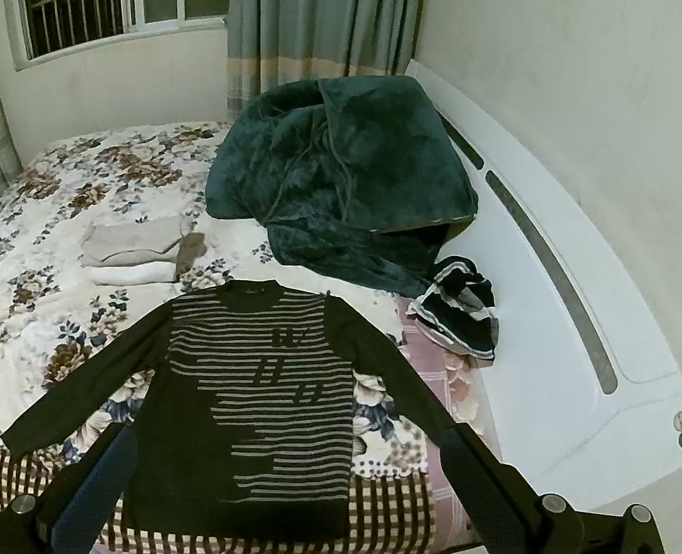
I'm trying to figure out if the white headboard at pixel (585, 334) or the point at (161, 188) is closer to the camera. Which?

The white headboard at pixel (585, 334) is closest.

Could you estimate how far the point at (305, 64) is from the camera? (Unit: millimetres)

Roughly 1644 mm.

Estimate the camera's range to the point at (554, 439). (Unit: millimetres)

Looks like 611 mm.

